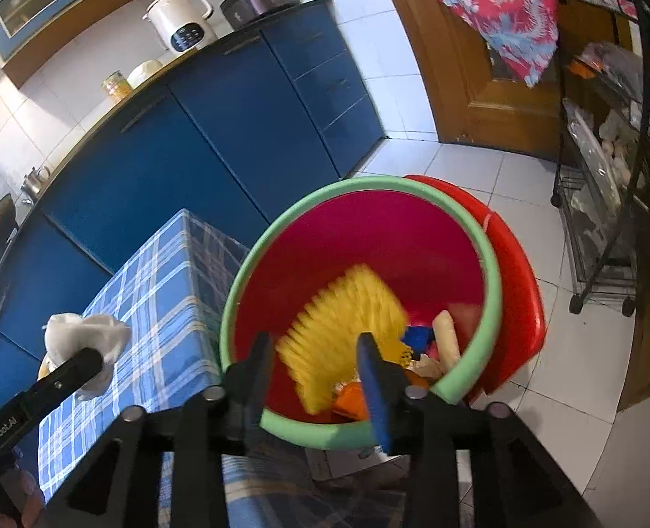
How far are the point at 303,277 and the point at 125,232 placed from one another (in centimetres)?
59.4

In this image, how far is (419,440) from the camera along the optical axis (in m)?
0.060

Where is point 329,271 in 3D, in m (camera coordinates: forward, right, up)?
(0.349, 0.006, -0.009)

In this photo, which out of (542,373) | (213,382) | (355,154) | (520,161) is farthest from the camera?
(355,154)

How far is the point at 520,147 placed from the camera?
2.826ft

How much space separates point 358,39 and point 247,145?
0.699 meters

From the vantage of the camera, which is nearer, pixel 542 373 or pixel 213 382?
pixel 213 382

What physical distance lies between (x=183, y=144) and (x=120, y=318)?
1.831 feet

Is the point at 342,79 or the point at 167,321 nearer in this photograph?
the point at 167,321

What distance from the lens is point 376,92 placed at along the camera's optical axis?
3.657ft

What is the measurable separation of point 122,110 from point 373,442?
32.50 inches

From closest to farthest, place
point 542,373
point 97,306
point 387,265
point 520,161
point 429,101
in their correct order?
point 387,265
point 97,306
point 542,373
point 520,161
point 429,101

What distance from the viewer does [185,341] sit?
0.745 feet

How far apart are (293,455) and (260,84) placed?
96.3 cm

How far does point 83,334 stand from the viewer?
0.402ft

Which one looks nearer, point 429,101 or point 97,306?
point 97,306

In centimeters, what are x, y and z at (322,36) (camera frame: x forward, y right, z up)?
(85.0, -0.2, 90.4)

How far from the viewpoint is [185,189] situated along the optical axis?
2.347 feet

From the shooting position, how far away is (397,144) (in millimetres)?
1247

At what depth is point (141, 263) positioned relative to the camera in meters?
0.380

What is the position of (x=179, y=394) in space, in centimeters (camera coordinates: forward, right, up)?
(19.2, -12.0, -10.8)

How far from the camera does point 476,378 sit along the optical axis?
0.140 meters

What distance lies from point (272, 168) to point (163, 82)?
47.4 cm
